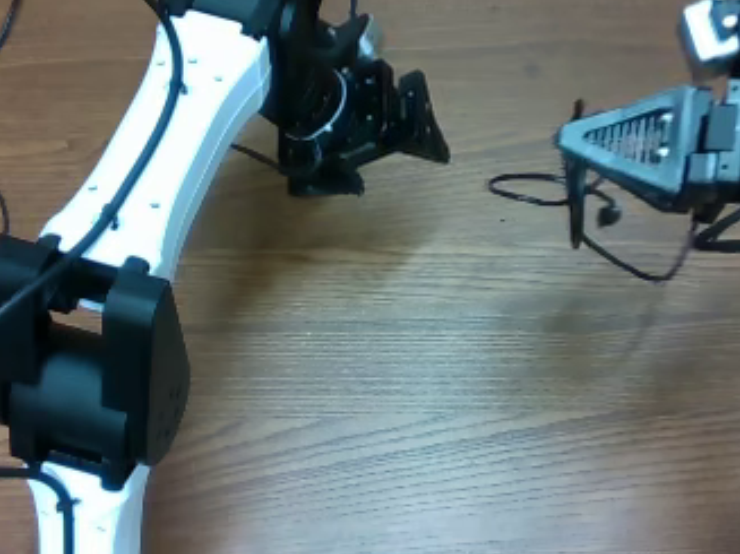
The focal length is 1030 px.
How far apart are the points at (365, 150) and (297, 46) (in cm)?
12.4
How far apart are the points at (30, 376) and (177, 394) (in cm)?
8.0
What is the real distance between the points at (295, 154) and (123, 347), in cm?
31.2
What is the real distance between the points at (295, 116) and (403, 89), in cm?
9.1
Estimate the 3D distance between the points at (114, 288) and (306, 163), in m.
0.297
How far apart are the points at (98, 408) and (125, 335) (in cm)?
5.8
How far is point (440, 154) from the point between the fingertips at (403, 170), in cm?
5.5
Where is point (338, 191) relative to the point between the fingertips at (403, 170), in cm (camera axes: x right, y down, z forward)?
-5.3, 1.8, -1.1
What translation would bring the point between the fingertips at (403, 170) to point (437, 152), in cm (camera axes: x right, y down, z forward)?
2.5, -0.9, -5.2
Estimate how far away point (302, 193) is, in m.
0.808
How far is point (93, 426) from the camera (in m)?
0.537
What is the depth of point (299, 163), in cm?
77.5
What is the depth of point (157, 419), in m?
0.542
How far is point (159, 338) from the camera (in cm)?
50.9
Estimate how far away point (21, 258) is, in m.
0.505
